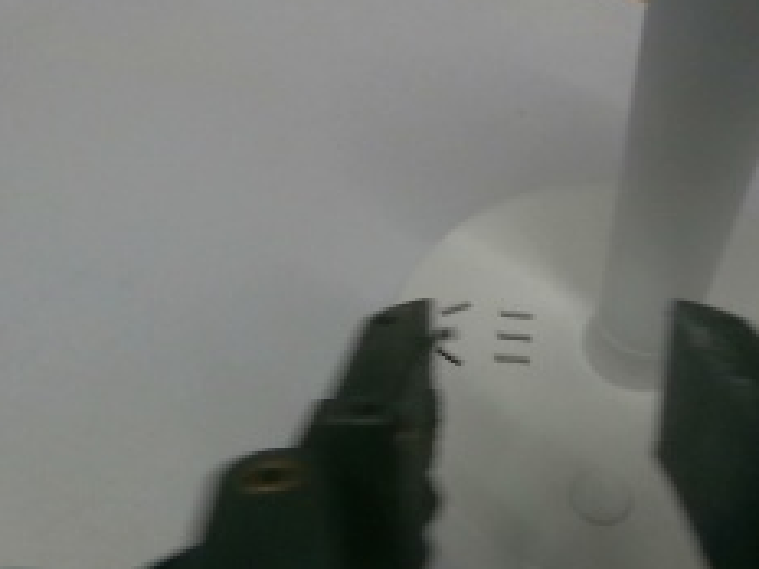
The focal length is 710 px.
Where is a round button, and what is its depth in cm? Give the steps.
Position in the image: (600, 492)
Edge pixels: (570, 498), (629, 498)
Size in pixels = 629 - 570 = 59 px
Real size ≈ 1.2 cm
Distance from the camera = focal length · real size / size in pixels = 710 · 1.2 / 59 = 14.4 cm
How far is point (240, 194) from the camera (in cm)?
23.7
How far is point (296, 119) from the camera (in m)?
0.265
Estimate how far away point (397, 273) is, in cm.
21.7
